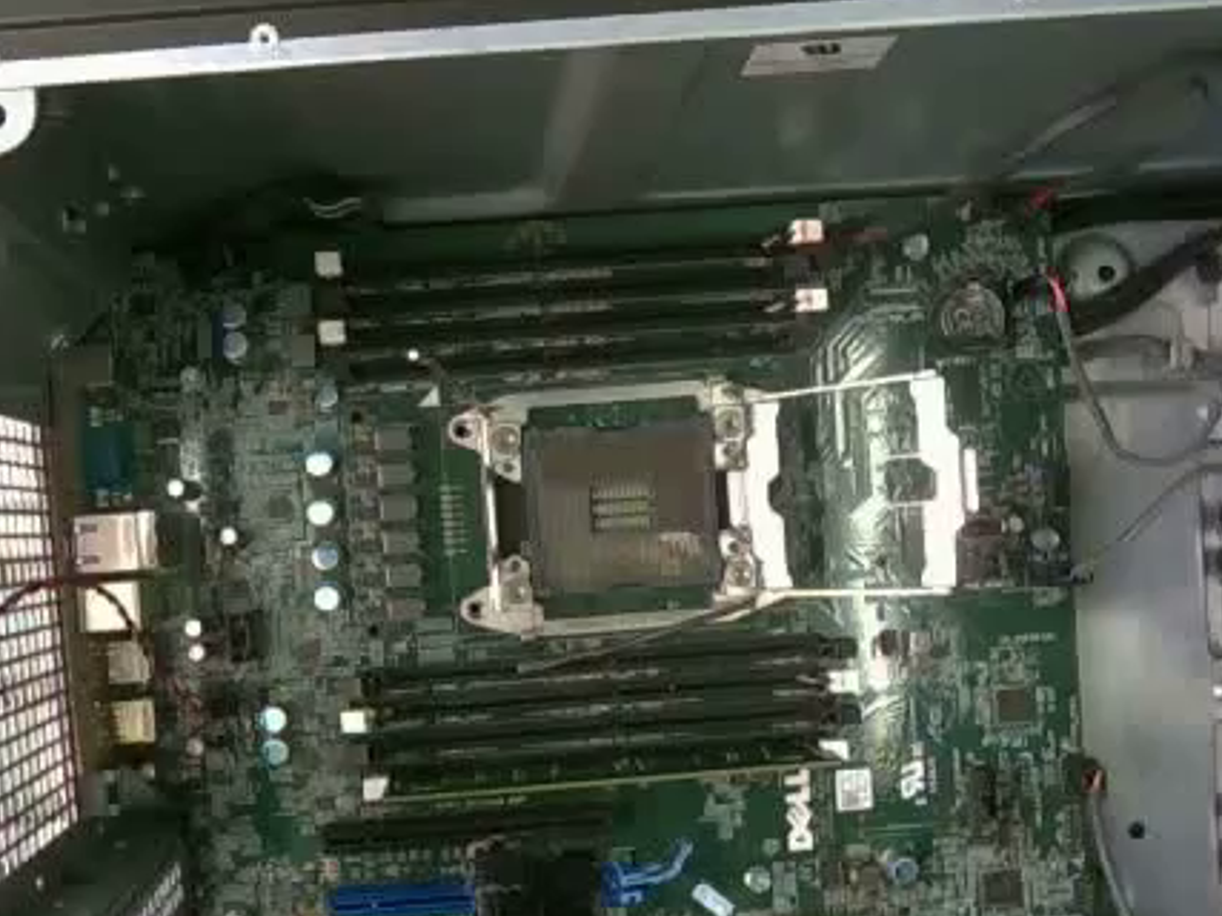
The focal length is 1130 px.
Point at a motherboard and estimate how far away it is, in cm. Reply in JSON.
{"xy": [625, 539], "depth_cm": 34.9}
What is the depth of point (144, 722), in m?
0.34
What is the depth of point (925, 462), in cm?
30.9
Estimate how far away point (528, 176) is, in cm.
32.0
